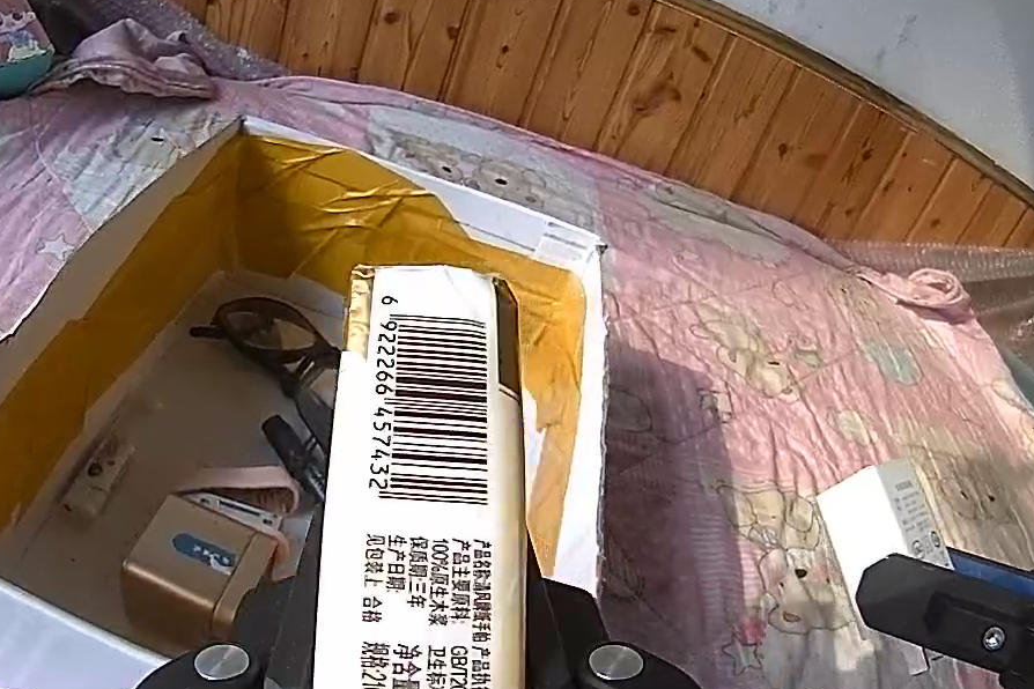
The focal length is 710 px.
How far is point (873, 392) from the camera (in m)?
0.60
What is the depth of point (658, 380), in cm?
51.4
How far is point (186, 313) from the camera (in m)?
0.41
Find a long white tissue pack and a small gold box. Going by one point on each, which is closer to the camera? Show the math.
Long white tissue pack: at (418, 484), depth ≈ 8.3 cm
Small gold box: at (198, 571), depth ≈ 26.0 cm
Depths: 8.3 < 26.0
Answer: long white tissue pack
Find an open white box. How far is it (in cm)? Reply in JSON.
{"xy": [13, 612], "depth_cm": 16.7}
